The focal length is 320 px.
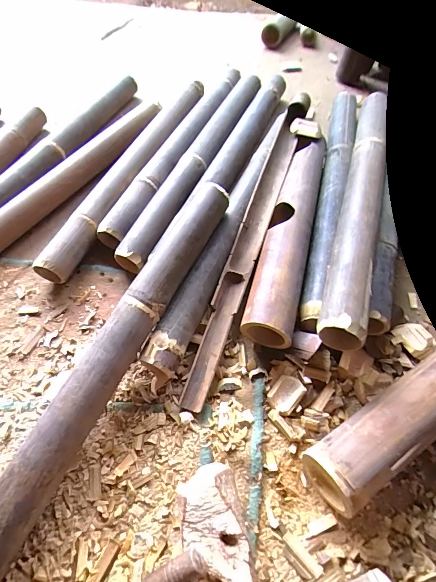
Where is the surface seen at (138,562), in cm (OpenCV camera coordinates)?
(-9.4, 31.9, 37.6)

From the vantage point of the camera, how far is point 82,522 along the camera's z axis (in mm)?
398

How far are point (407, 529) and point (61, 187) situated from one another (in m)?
0.79

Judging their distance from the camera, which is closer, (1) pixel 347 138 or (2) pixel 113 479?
(2) pixel 113 479

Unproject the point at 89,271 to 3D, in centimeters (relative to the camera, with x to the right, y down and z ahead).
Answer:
(-24.2, -3.7, 60.0)

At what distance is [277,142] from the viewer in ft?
2.16

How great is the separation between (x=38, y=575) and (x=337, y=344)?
17.85 inches

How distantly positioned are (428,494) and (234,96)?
2.837 feet

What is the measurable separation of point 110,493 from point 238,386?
0.710 ft

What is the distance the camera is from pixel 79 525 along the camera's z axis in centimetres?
39.7

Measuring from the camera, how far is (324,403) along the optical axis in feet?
1.48

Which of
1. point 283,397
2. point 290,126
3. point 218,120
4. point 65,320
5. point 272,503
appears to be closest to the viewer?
point 272,503

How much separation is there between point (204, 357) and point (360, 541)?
29.4 cm

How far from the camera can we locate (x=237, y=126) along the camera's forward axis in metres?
0.74

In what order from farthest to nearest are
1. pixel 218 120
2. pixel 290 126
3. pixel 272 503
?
pixel 218 120
pixel 290 126
pixel 272 503

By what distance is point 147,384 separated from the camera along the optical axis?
0.49m

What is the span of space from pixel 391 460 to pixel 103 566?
1.163 feet

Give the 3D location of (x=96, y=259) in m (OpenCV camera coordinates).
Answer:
(-0.235, -0.061, 0.619)

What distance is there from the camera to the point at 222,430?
44.3cm

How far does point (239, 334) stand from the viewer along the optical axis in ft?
1.73

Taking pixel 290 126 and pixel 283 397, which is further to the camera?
pixel 290 126

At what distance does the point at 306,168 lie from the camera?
613 mm
